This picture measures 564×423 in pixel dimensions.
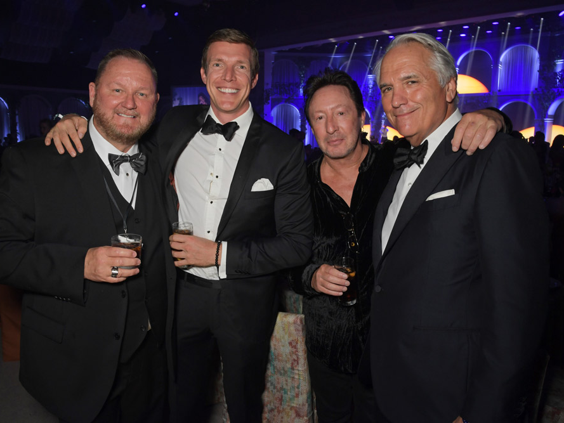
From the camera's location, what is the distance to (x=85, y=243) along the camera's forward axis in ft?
5.46

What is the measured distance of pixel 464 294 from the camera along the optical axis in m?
1.36

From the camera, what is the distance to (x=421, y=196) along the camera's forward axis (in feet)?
4.65

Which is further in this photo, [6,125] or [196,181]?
[6,125]

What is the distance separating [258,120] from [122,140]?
0.70 meters

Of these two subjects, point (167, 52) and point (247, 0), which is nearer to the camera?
point (247, 0)

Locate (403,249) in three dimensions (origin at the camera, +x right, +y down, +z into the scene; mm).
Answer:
(421, 132, 1476)

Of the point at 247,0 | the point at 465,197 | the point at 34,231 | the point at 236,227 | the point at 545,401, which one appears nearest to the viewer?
the point at 465,197

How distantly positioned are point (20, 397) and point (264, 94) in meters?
13.2

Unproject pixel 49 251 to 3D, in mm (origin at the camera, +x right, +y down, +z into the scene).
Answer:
(-874, 150, 1566)

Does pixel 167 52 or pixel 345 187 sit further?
pixel 167 52

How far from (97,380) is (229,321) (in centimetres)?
61

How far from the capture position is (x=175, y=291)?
6.38 ft

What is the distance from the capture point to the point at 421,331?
1.43 metres

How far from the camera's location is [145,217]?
1.82 m

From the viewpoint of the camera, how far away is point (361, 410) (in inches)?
80.7

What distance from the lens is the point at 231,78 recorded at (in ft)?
6.84

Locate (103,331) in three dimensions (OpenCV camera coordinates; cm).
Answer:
(-71, 48, 166)

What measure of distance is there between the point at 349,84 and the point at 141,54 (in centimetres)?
103

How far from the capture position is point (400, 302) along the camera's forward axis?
4.89 feet

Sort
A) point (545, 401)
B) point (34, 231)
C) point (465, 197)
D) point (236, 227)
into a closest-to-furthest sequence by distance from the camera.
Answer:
point (465, 197) → point (34, 231) → point (236, 227) → point (545, 401)

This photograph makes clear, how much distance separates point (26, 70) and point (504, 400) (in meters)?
17.0

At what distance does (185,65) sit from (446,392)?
15.4 metres
